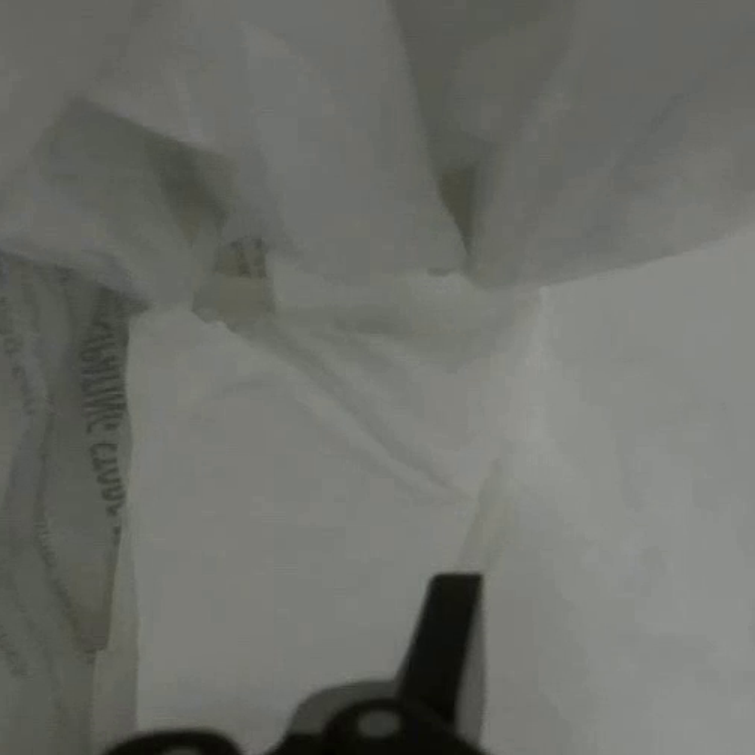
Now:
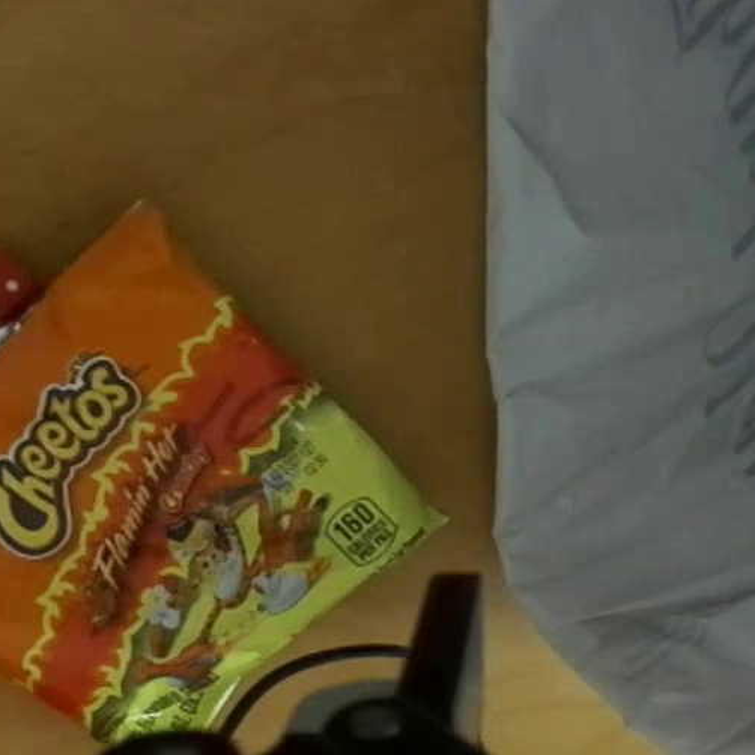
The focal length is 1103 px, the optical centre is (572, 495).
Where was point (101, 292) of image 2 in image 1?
out of view
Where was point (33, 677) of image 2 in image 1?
out of view
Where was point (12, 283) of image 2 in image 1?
out of view
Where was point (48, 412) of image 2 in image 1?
out of view
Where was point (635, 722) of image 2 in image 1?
out of view
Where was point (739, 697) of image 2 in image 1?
hidden
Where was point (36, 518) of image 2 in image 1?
out of view
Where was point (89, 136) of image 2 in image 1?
out of view
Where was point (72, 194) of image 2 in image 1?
out of view
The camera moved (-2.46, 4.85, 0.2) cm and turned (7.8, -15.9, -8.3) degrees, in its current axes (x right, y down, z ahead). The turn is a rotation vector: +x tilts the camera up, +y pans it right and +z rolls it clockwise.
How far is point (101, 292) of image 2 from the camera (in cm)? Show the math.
Same point in image 1: out of view, so can't triangulate
Depth ≈ 28.2 cm
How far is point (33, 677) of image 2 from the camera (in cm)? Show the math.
Same point in image 1: out of view, so can't triangulate
Depth ≈ 30.0 cm
